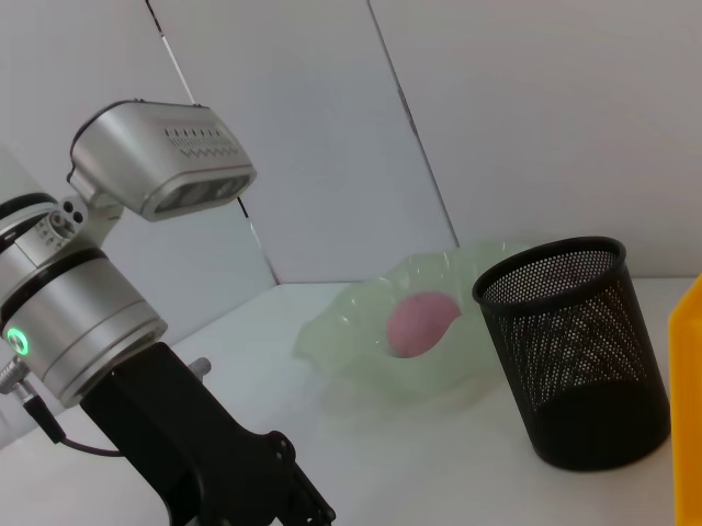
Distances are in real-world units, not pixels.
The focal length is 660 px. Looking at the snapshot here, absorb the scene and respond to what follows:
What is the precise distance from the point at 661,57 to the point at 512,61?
11.9 centimetres

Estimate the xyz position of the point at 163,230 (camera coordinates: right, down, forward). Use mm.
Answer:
(-266, -47, 913)

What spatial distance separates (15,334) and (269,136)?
1.866 feet

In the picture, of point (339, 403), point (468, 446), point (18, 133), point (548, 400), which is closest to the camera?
point (548, 400)

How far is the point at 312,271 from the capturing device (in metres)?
0.923

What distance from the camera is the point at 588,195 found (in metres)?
0.545

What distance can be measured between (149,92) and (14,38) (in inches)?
6.60

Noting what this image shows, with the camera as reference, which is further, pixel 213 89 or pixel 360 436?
pixel 213 89

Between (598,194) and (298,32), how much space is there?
36.3 cm

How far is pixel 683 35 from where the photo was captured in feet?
1.434

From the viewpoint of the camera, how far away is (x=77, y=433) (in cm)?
73.6

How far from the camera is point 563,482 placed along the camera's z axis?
355 mm

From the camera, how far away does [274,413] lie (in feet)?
1.908

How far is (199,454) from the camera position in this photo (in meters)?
0.296

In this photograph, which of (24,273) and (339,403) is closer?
(24,273)

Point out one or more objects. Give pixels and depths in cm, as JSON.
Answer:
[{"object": "peach", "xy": [420, 322], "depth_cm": 54.1}, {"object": "pale green fruit plate", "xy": [362, 328], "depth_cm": 60.2}]

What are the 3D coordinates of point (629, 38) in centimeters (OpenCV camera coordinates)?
(18.7, -15.6, 46.4)

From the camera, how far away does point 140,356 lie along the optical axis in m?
0.317
